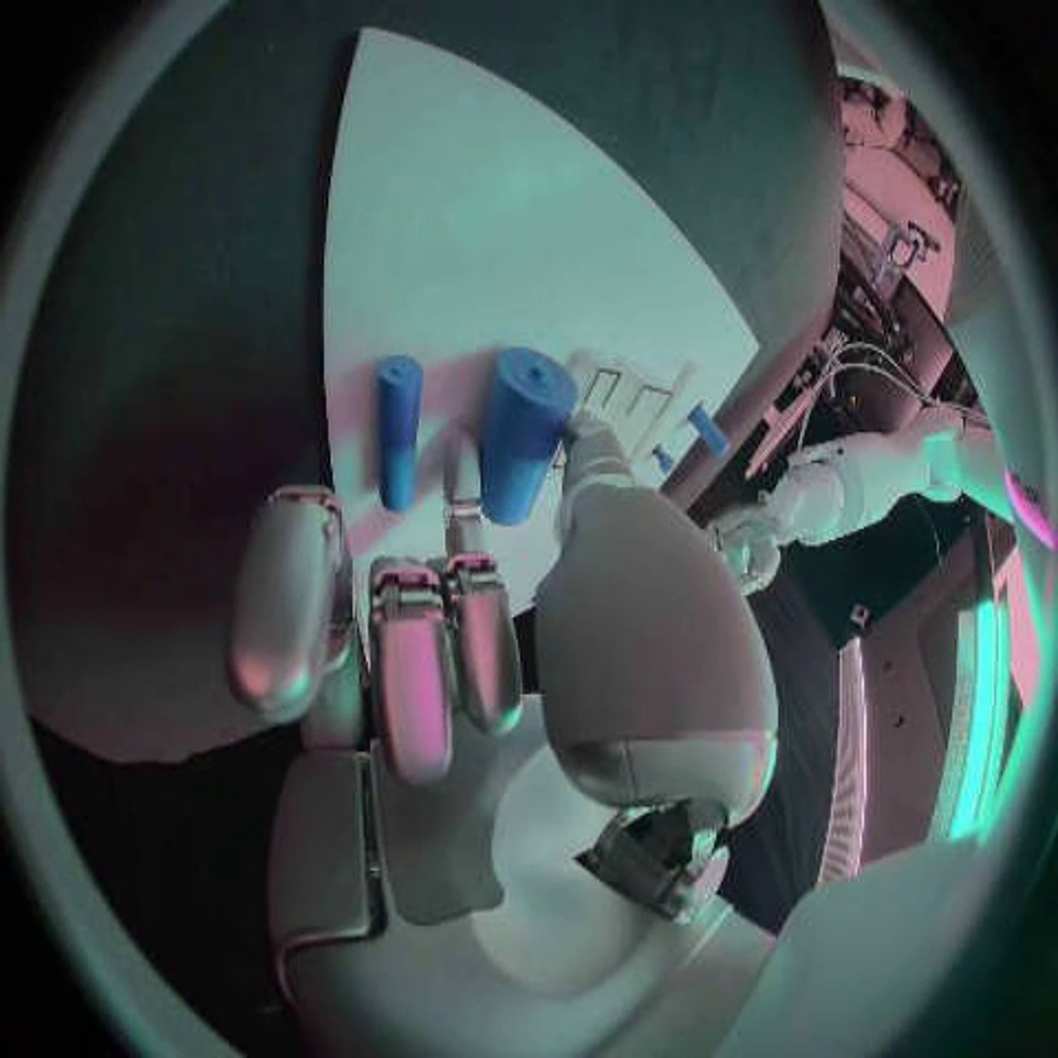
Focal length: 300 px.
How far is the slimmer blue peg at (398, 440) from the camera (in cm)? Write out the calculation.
Real size ≈ 4.8 cm
Endpoints: (398, 355), (398, 512)
Size in pixels = 512 - 355 = 157 px
Distance = focal length · real size / size in pixels = 300 · 4.8 / 157 = 9.2 cm
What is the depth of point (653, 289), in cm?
12.6
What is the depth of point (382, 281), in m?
0.069
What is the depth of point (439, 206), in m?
0.063
